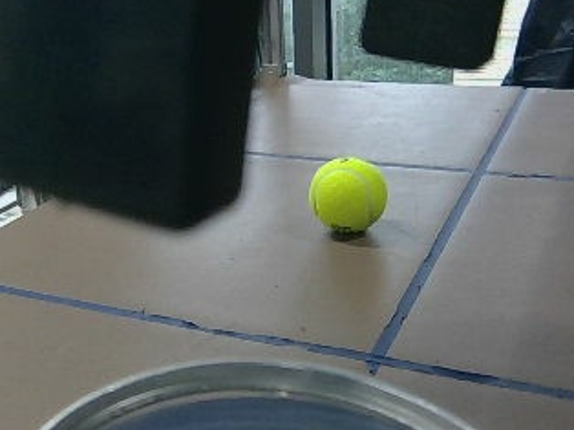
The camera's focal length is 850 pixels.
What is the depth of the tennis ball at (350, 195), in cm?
72.9
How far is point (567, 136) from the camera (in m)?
0.993
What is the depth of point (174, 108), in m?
0.125
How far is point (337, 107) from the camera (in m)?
1.204
